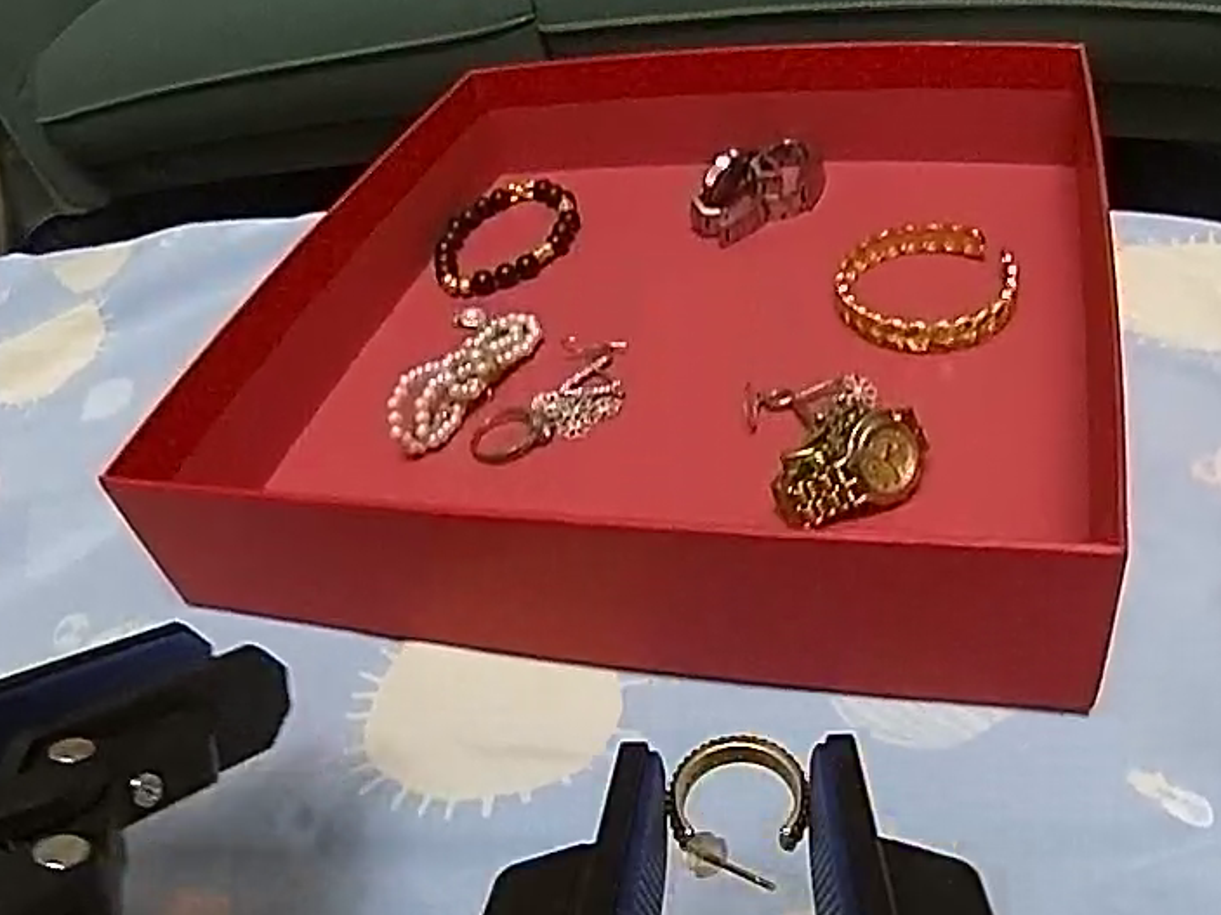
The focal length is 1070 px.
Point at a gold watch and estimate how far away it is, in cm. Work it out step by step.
Location: (850, 462)
Edge pixels: (778, 464), (919, 426)
Apparent span = √((919 - 778)² + (464 - 426)²) = 146 px
Actual span ≈ 3.6 cm
Depth = focal length · actual span / apparent span = 1070 · 3.6 / 146 = 26.4 cm
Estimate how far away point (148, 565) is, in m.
0.292
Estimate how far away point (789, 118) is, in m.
0.384
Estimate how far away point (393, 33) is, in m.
0.889
